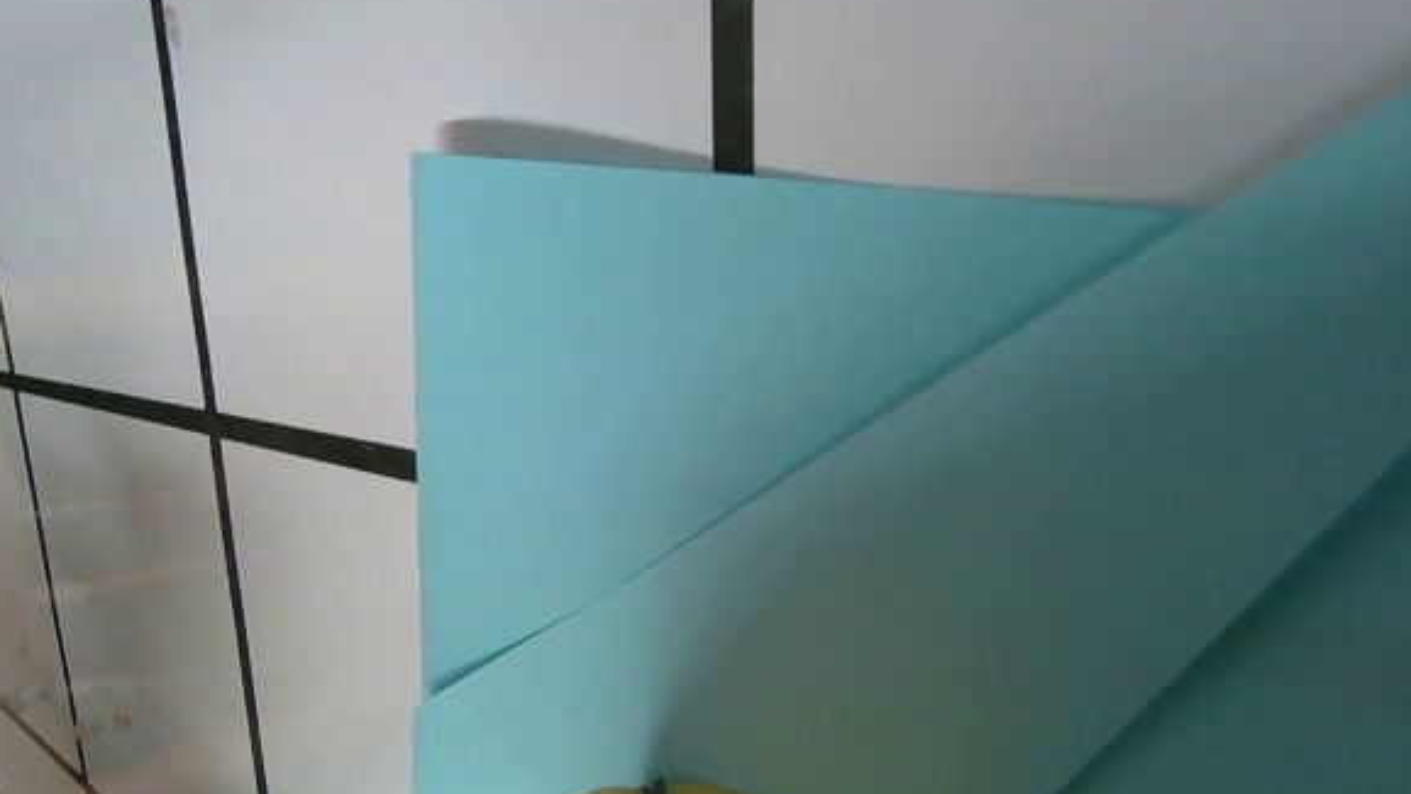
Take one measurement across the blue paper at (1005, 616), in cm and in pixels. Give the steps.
Actual size: about 2.7 cm
Edge pixels: (883, 421), (1092, 754)
Size in pixels = sqrt((1092 - 883)^2 + (754 - 421)^2) = 393 px
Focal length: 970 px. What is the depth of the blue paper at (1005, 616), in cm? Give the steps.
Distance = focal length * actual size / size in pixels = 970 * 2.7 / 393 = 6.7 cm
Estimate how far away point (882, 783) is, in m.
0.08
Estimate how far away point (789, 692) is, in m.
0.08
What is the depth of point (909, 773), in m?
0.07
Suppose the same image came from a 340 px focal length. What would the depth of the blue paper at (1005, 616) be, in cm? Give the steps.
Distance = focal length * actual size / size in pixels = 340 * 2.7 / 393 = 2.3 cm
